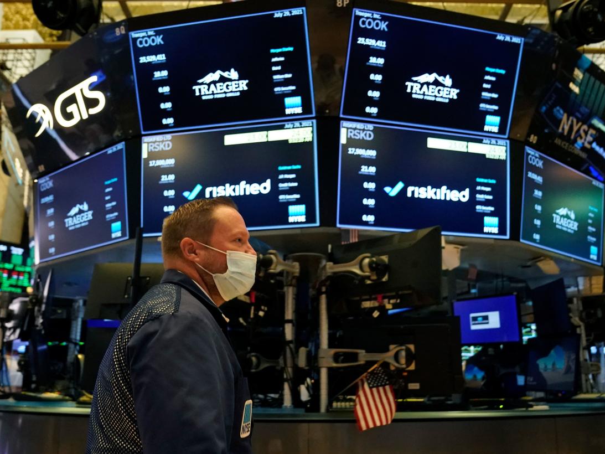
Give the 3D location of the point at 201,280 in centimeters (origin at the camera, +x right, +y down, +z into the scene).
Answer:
(-28, 15, 163)

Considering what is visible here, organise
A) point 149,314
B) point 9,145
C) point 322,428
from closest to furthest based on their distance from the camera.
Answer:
point 149,314, point 322,428, point 9,145

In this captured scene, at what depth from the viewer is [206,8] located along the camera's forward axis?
4932 mm

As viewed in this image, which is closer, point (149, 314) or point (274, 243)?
point (149, 314)

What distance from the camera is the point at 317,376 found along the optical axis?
12.5ft

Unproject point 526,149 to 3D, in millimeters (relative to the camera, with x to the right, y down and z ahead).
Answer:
(2017, -701, 5314)

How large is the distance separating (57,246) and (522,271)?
4729 millimetres

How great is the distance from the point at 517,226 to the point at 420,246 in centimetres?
210

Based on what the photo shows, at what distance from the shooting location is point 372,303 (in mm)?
3651

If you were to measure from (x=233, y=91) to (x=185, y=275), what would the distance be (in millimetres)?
3681

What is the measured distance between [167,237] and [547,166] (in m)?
4.73

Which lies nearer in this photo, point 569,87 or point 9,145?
point 569,87

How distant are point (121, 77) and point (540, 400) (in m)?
4.73

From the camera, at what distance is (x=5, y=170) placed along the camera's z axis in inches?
339

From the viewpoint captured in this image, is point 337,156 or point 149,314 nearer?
point 149,314

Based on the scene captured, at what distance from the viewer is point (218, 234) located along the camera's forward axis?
1.61 metres

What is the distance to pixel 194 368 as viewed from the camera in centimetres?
121

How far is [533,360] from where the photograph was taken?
5.79 metres

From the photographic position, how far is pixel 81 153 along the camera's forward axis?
5.76 meters

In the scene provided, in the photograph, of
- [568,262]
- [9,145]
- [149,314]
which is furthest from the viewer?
[9,145]

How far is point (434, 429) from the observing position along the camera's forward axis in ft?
10.3

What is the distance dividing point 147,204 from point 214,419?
4.22 metres

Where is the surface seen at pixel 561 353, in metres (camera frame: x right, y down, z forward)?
(2.42, 1.18, 5.49)
